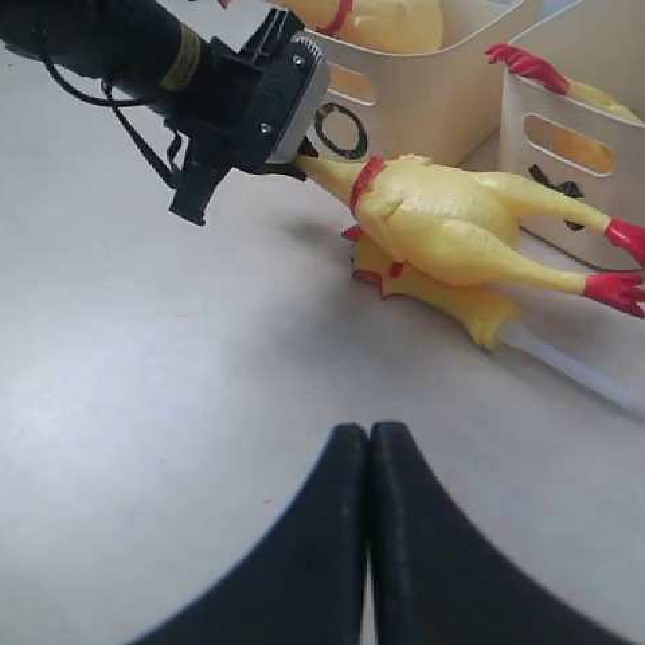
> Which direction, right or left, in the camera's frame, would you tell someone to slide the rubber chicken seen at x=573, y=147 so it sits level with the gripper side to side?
Left.
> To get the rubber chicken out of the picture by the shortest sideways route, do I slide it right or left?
Right.
